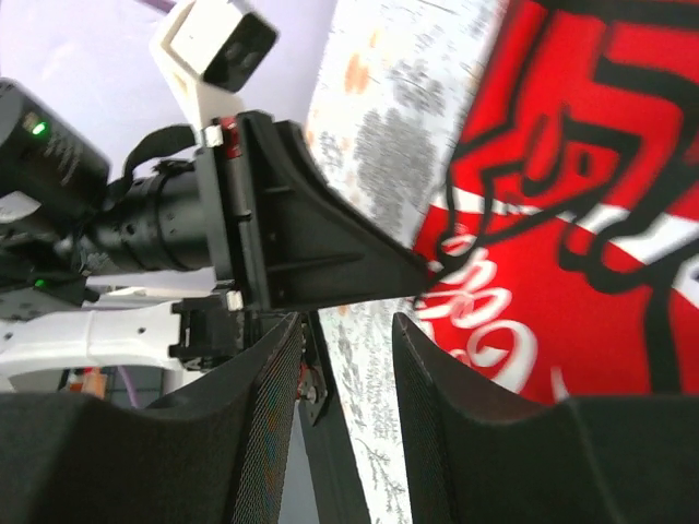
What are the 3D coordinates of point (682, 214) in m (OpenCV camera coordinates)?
(0.094, -0.015, 0.120)

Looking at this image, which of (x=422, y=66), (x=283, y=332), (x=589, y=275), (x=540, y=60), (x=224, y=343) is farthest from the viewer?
(x=224, y=343)

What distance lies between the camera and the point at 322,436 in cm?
45.6

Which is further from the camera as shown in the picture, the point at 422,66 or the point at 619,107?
the point at 422,66

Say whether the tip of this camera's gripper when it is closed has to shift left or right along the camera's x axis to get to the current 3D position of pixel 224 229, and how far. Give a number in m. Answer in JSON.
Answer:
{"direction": "left", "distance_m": 0.061}

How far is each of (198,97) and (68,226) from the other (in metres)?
0.093

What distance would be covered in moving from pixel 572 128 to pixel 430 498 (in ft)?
0.475

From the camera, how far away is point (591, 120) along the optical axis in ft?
0.501

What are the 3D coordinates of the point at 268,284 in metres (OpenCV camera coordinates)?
(-0.042, 0.009, 0.220)

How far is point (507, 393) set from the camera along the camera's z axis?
0.262 ft

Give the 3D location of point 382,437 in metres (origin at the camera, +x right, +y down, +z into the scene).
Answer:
(0.026, 0.132, 0.332)

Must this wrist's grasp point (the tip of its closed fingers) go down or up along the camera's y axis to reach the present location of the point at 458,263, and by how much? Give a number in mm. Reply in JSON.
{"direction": "up", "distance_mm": 21}

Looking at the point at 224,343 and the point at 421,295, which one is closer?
the point at 421,295

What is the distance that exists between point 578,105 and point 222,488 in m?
0.171

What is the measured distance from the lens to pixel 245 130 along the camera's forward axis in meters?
0.209

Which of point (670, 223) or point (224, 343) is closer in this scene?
point (670, 223)

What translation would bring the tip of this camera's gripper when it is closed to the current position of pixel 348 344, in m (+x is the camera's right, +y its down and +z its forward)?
(0.000, 0.054, 0.258)

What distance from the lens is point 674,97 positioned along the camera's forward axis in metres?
0.124

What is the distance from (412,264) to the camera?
0.227m

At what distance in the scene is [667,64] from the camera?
0.126 m

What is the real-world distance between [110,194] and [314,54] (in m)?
0.447

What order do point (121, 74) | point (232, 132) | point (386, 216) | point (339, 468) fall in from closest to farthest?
point (232, 132), point (386, 216), point (339, 468), point (121, 74)

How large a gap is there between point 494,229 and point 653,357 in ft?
0.298

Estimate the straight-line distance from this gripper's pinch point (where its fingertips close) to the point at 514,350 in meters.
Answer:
0.068

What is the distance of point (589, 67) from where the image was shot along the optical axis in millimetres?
156

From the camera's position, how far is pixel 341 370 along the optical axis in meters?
0.420

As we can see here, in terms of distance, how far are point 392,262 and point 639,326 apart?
0.120m
